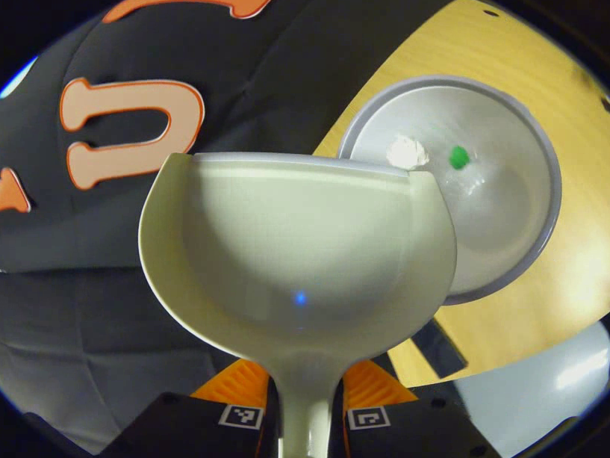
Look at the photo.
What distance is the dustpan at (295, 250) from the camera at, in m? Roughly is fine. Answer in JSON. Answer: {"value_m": 0.15}
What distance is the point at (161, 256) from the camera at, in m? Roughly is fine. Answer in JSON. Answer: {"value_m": 0.12}
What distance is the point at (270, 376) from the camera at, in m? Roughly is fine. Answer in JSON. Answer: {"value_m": 0.09}
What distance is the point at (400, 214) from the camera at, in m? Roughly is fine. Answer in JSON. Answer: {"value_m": 0.16}
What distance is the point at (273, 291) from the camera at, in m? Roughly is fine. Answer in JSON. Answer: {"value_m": 0.14}
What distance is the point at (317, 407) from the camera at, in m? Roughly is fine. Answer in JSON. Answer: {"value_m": 0.07}
